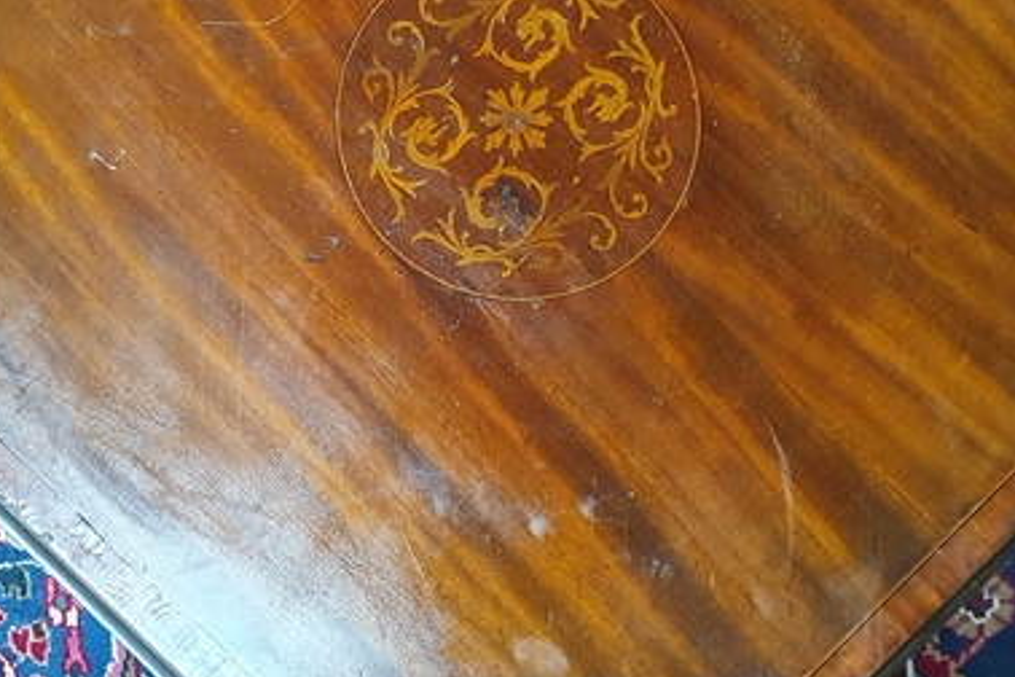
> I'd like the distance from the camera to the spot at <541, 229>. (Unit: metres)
0.983 metres
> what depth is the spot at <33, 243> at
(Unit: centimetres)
100.4 centimetres
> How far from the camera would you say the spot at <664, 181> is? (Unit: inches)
38.5 inches
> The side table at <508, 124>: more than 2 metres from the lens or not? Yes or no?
no
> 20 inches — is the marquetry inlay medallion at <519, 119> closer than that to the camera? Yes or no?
no
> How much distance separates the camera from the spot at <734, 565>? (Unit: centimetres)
98.0 centimetres
